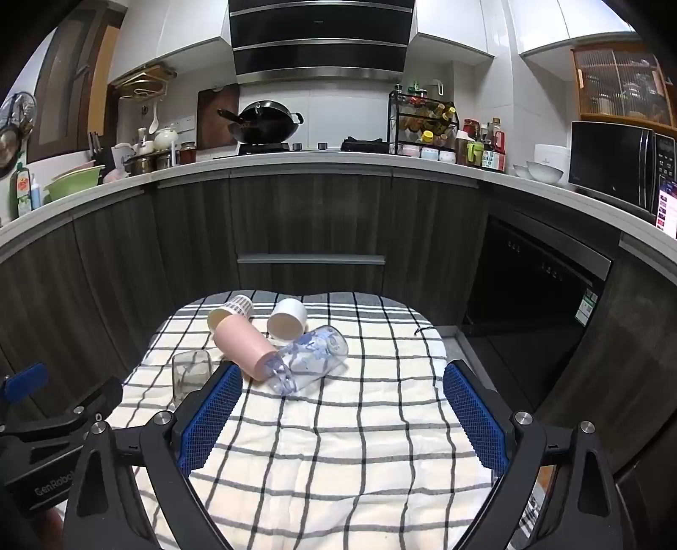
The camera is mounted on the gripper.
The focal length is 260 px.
What would you say the width of the white paper cup located at (x=285, y=321) is? Tell me briefly.
Close to 6.3 centimeters.

Depth of the pink cup located at (x=240, y=342) from the viewer? Tell me briefly.
Maybe 37.6 centimeters.

Please tell me the depth of the white paper cup located at (x=285, y=321) as seen from the camera. Tell me briefly.
44.6 centimeters, roughly.

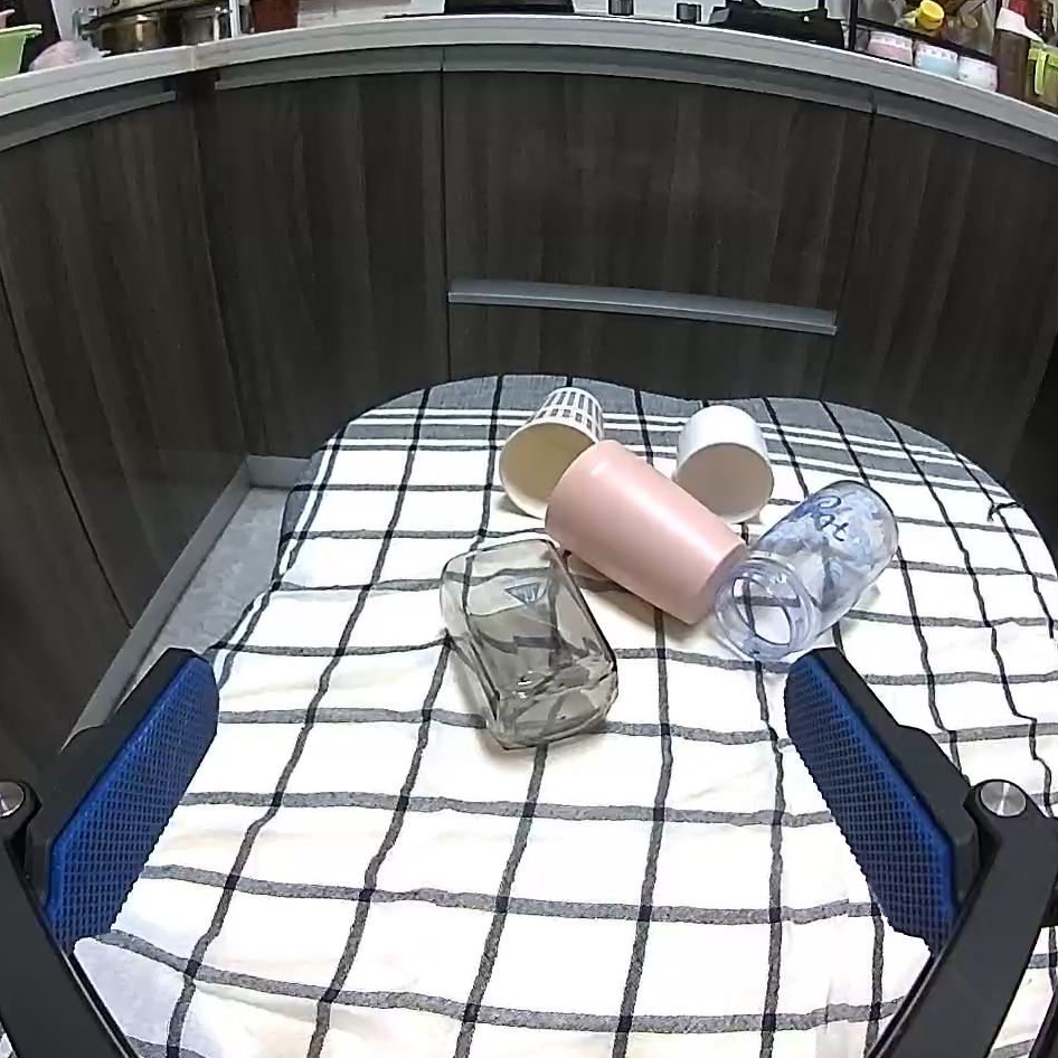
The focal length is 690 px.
What would you say the width of the pink cup located at (x=617, y=510) is? Tell me briefly.
Close to 6.6 centimeters.

Depth of the pink cup located at (x=617, y=510) from the viewer? Tell me briefly.
Maybe 38.8 centimeters.

Please tell me the depth of the cloth as seen from the camera. Tell me briefly.
23.4 centimeters, roughly.

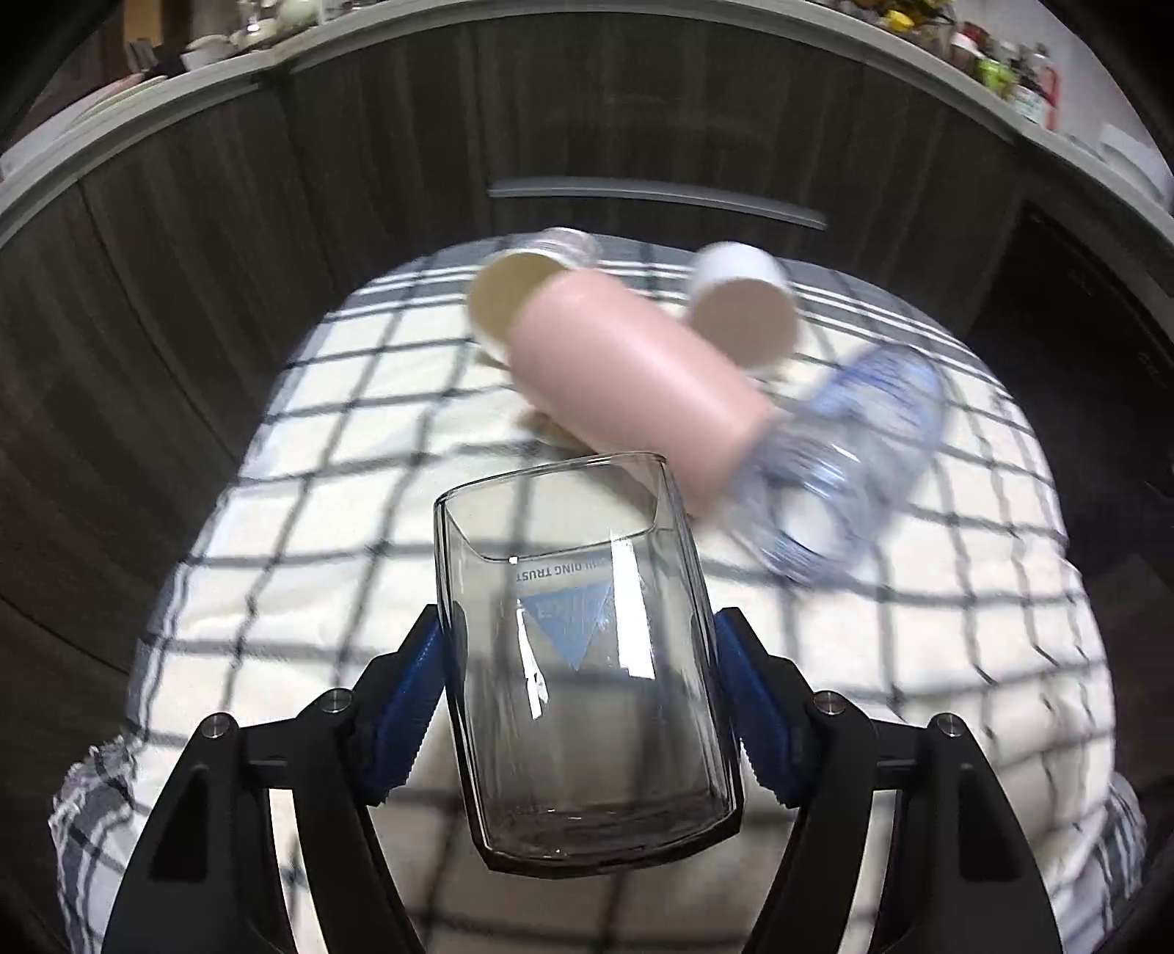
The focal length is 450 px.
Depth of the white paper cup located at (x=743, y=310) from the viewer? Tell me briefly.
Maybe 21.1 centimeters.

Please tell me the depth of the pink cup located at (x=596, y=356) as seen from the camera. Tell me briefly.
17.0 centimeters, roughly.

